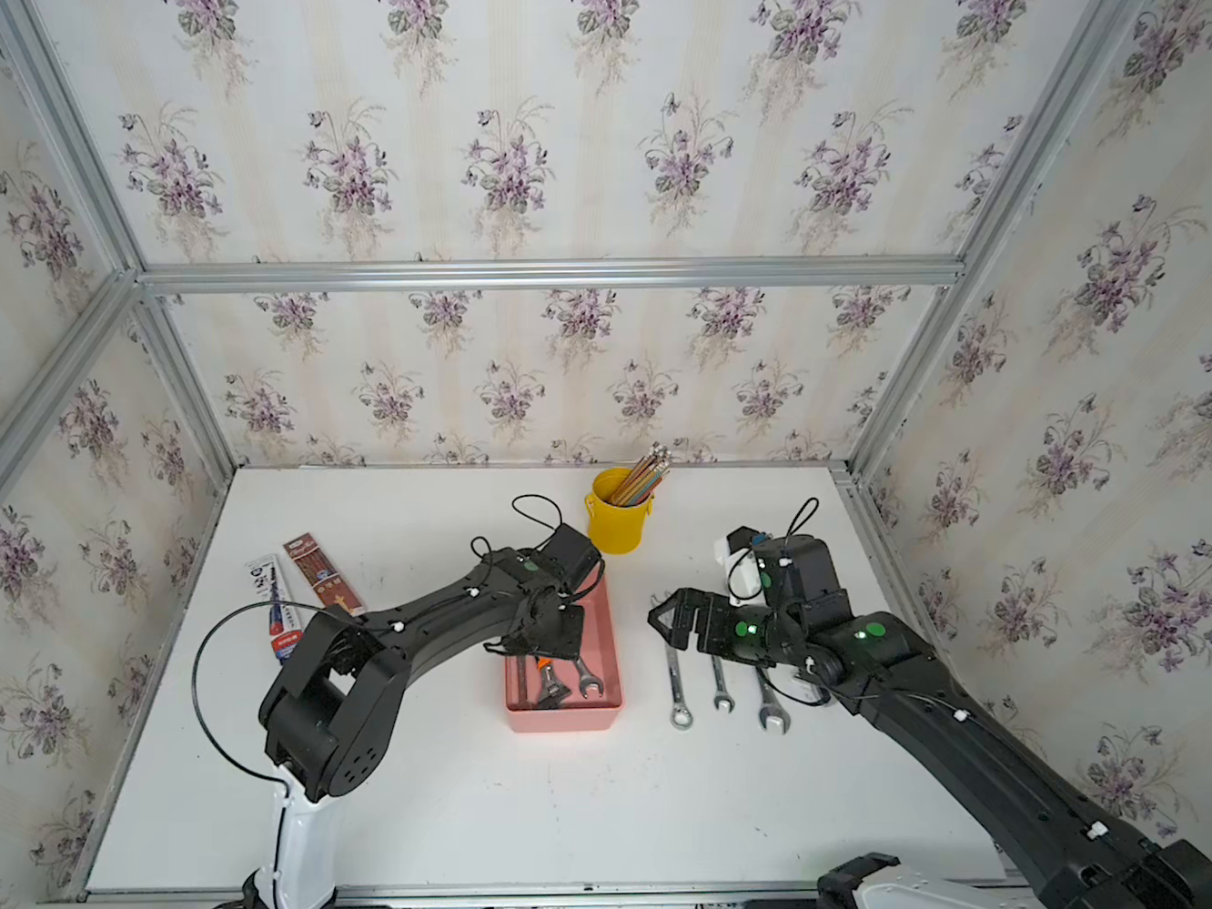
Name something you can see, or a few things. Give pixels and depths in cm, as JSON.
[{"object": "bundle of pencils", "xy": [650, 466], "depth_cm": 101.0}]
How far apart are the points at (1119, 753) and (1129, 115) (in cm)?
71.8
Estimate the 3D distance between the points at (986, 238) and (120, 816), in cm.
138.7
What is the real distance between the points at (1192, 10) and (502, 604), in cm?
91.7
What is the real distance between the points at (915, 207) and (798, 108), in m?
0.23
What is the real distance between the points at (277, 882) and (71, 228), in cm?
82.0
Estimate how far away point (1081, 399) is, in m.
0.81
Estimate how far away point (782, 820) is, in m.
0.84
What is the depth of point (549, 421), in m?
1.20
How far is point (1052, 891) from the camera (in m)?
0.42
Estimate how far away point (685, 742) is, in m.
0.91
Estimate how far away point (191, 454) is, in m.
1.17
